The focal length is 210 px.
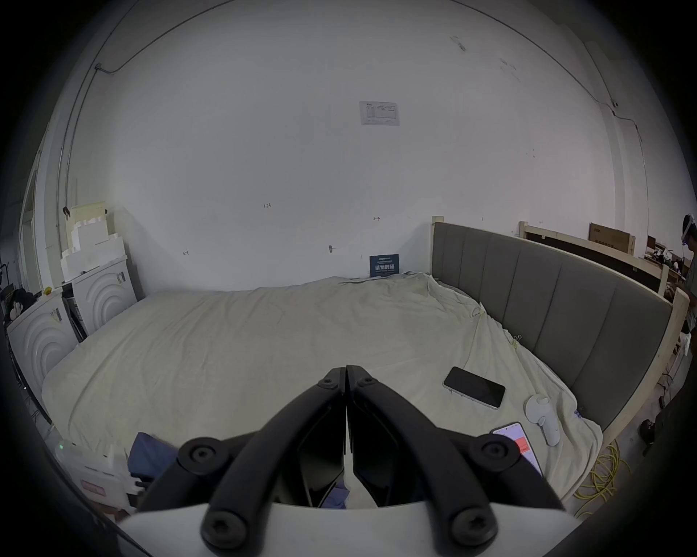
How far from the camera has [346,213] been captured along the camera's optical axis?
1105mm

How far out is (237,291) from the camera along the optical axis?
1089 millimetres

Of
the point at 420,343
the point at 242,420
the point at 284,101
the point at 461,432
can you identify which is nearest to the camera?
the point at 461,432

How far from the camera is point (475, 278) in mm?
696

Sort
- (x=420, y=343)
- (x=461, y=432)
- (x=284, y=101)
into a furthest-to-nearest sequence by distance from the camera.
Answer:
(x=284, y=101) > (x=420, y=343) > (x=461, y=432)

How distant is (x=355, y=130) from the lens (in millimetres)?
951

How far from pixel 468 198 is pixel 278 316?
1.27 m

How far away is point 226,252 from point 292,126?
32.81 inches

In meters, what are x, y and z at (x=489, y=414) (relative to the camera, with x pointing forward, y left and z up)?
(0.307, -0.297, -0.286)

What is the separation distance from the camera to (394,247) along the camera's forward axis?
1186mm

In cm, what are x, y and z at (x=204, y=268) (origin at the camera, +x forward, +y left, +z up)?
(112.9, 93.8, 6.6)

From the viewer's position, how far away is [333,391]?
7.8 cm

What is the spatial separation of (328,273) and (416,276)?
505 mm

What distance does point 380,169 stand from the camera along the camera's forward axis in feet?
3.40

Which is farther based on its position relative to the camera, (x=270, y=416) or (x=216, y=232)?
(x=216, y=232)

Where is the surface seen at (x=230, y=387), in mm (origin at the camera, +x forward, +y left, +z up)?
(427, 305, -280)

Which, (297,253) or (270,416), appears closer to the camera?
(270,416)

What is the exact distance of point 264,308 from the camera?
86.1cm

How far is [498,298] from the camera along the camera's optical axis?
56.1 cm

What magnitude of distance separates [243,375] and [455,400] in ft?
1.74

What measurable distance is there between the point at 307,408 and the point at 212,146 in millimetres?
1427

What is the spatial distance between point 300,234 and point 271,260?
0.23 metres
